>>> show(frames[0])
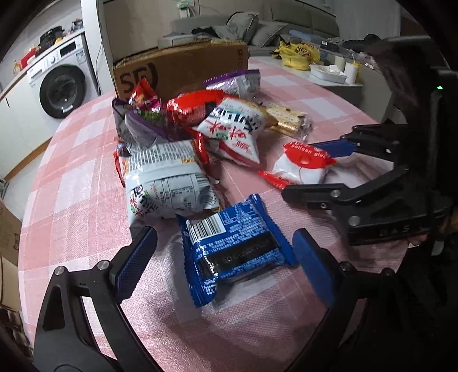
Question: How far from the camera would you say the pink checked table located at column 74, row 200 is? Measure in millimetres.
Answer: 217 mm

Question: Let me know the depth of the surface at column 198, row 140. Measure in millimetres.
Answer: 220 mm

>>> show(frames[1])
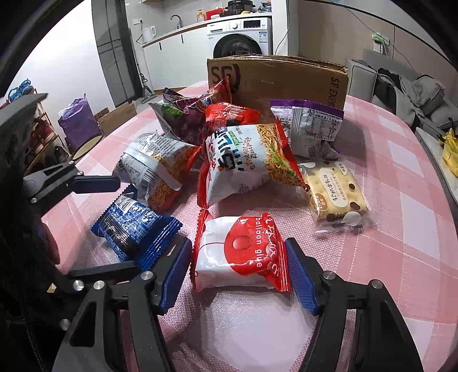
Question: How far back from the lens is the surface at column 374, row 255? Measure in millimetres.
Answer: 140 mm

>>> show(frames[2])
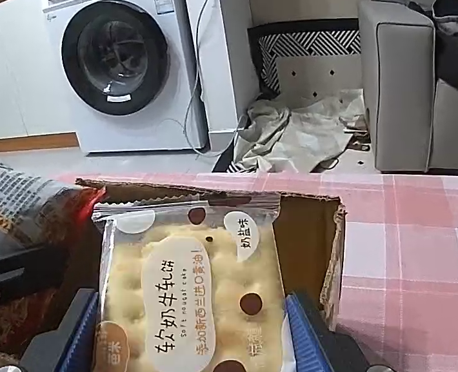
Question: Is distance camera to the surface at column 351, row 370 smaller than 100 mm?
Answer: yes

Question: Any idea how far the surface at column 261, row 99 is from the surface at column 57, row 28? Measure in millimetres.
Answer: 1305 mm

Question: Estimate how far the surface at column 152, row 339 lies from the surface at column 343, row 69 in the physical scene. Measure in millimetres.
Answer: 2453 mm

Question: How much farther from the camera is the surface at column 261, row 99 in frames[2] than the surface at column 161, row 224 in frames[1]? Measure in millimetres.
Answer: 2313 mm

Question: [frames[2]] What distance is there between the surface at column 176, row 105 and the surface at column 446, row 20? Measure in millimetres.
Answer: 1376 mm

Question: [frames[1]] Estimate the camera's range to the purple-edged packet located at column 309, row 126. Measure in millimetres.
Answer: 187 mm

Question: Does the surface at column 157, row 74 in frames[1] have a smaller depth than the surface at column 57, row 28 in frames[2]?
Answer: no

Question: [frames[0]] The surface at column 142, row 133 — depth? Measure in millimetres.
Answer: 176 mm

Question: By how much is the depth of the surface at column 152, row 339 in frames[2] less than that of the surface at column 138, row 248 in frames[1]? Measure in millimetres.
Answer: 37 mm

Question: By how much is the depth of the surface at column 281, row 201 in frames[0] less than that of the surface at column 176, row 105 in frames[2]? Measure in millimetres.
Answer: 1789 mm

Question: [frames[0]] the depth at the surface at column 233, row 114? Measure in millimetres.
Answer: 219 mm

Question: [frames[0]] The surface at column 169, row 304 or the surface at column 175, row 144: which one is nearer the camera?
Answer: the surface at column 169, row 304

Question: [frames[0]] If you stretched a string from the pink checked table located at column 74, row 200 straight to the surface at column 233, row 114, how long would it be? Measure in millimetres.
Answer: 292 mm

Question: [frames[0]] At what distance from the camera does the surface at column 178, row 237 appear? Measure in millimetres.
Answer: 186 mm

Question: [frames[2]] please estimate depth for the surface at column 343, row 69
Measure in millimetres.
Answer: 2312 mm

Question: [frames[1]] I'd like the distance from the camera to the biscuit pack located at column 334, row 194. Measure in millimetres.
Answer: 174 mm

